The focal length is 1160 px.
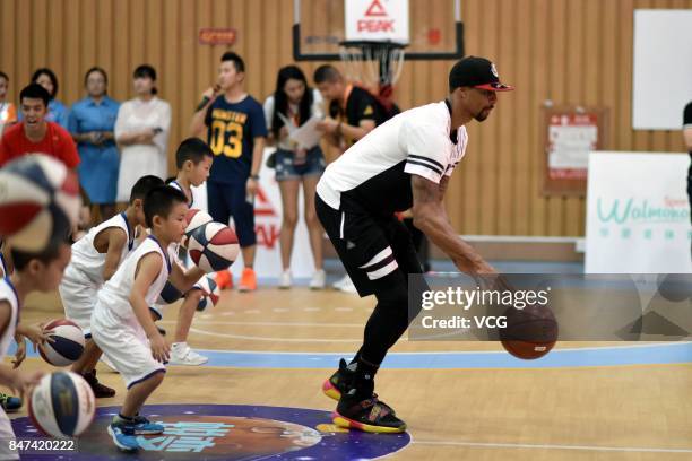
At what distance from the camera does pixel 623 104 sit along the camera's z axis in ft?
48.2

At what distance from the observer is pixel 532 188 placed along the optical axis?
14.9 meters

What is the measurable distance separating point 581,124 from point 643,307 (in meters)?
4.68

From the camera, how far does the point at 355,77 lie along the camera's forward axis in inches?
516

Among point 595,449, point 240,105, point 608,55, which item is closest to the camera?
point 595,449

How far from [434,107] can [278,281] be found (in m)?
6.94

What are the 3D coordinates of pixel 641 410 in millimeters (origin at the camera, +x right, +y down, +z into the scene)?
(1696, 1034, 6645)

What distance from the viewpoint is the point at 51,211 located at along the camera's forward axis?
4.09 metres

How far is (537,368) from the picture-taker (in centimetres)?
787

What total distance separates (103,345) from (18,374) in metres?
1.77

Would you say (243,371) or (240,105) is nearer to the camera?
(243,371)

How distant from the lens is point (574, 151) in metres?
14.8

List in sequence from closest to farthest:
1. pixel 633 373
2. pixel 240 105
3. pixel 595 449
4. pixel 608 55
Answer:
pixel 595 449 → pixel 633 373 → pixel 240 105 → pixel 608 55

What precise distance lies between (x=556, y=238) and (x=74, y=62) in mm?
6857

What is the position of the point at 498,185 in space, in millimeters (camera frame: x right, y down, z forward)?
(1963, -577, 14953)

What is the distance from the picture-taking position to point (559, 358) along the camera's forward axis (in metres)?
8.29

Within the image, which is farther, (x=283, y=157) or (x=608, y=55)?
(x=608, y=55)

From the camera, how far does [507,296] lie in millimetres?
6066

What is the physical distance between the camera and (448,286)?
907cm

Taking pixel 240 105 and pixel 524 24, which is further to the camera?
pixel 524 24

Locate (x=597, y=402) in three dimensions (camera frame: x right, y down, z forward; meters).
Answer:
(1.49, 1.02, 6.85)

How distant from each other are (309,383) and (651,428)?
7.15ft

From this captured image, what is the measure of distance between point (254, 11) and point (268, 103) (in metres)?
3.38
